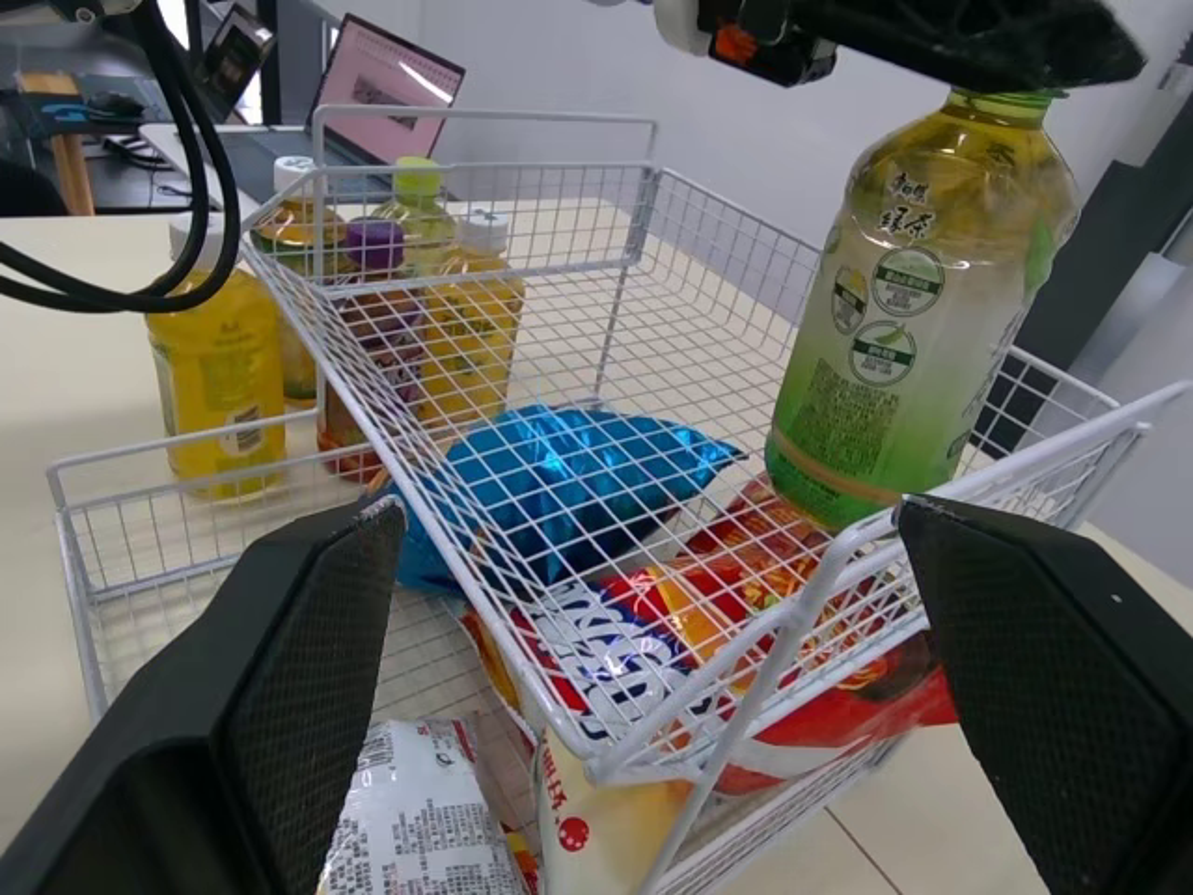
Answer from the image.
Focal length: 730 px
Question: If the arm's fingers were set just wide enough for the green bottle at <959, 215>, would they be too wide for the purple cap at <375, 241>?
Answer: yes

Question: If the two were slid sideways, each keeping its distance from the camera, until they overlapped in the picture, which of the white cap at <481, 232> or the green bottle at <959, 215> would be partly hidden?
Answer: the white cap

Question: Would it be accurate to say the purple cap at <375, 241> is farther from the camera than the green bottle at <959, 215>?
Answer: yes

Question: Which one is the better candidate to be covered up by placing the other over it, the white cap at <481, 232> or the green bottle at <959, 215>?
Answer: the white cap

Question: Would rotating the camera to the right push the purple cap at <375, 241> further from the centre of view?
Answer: yes

